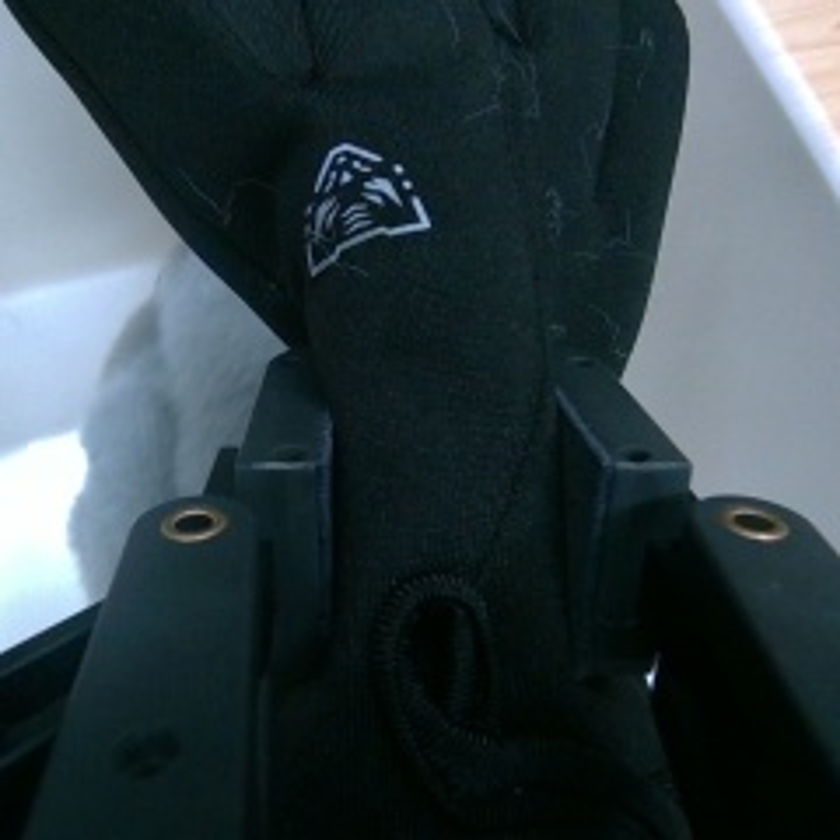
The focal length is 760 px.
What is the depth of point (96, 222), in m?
0.25
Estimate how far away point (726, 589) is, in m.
0.07
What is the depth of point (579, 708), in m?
0.09
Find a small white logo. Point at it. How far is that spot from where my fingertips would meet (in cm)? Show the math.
Where the fingertips would meet: pixel (446, 433), depth ≈ 11.2 cm
Small white logo: pixel (365, 204), depth ≈ 9.7 cm
Ahead = object depth - fingertip depth = 9.7 - 11.2 = -1.5 cm
Right of the fingertips ≈ -1.1 cm
Down from the fingertips ≈ -2.9 cm
Distance = √(ahead² + right² + down²) = √((-1.5)² + (-1.1)² + (-2.9)²) = 3.4 cm
